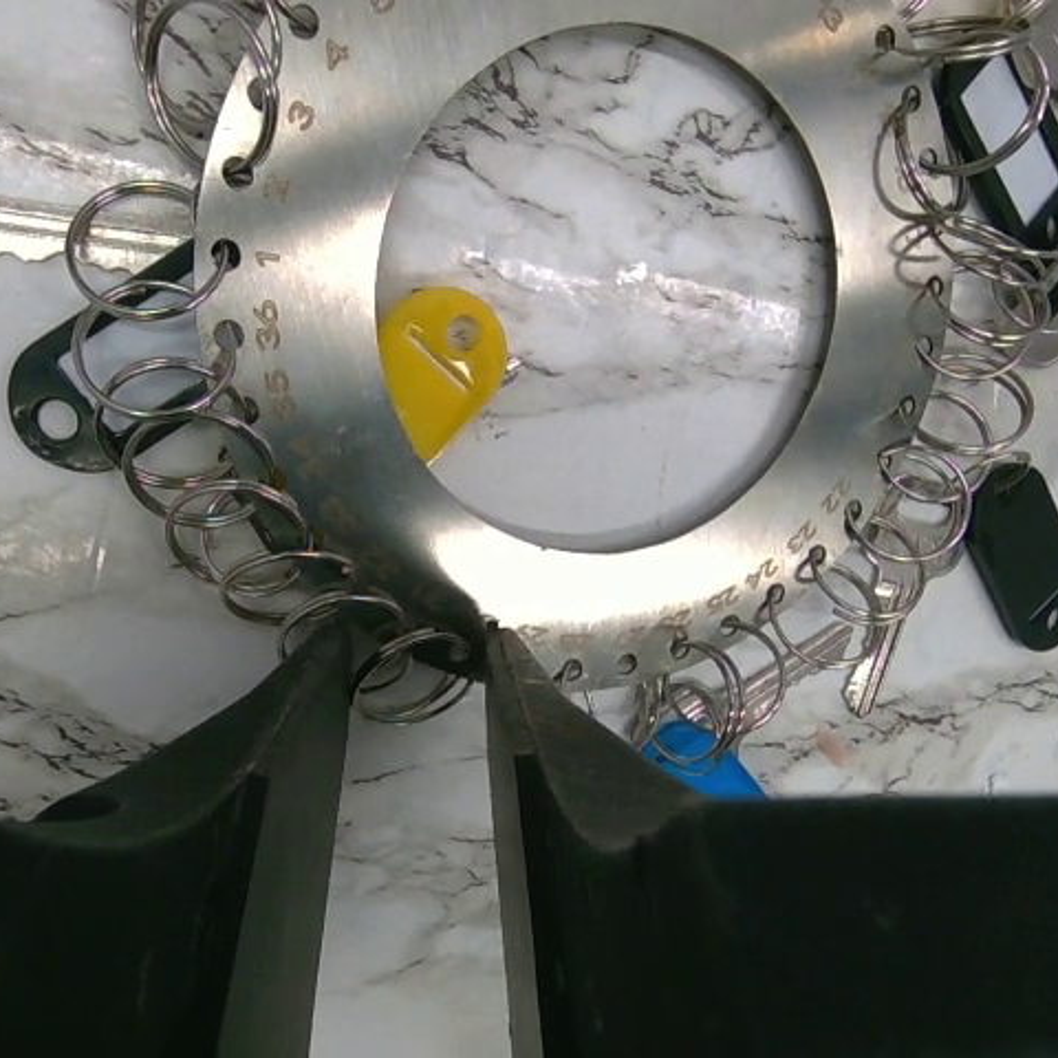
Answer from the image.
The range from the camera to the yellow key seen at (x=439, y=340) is 0.14 m.
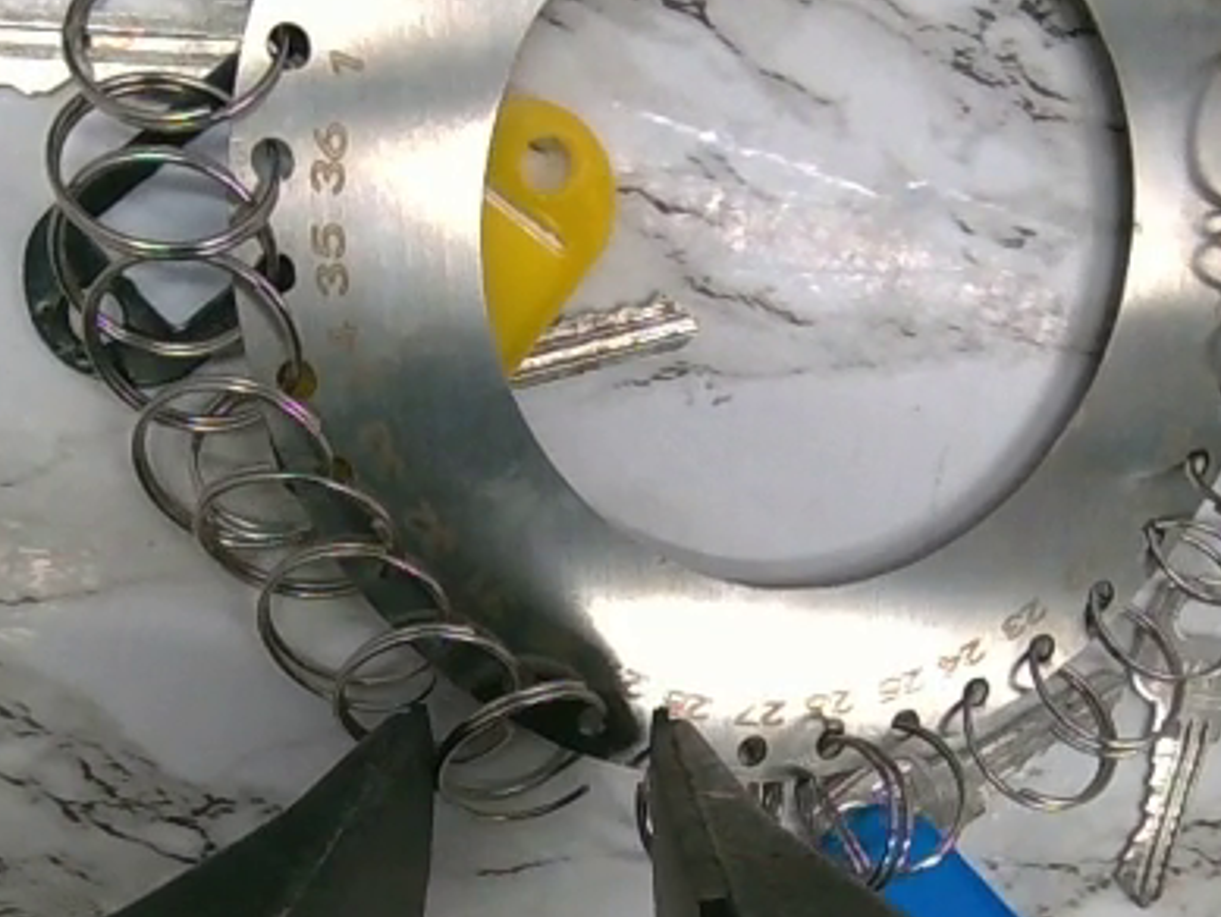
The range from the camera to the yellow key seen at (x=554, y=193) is 0.14 m.
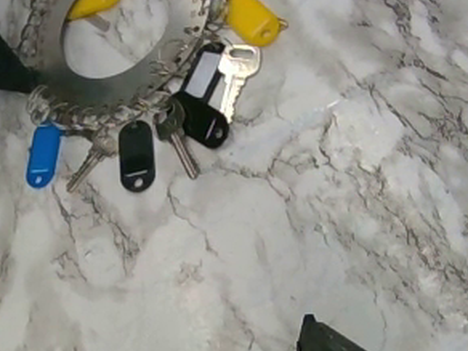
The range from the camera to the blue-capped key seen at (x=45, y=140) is 0.42 m.
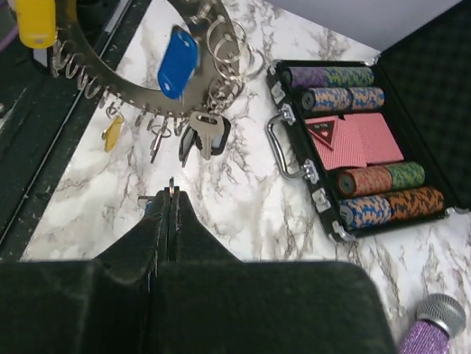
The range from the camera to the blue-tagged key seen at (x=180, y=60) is 0.19 m.
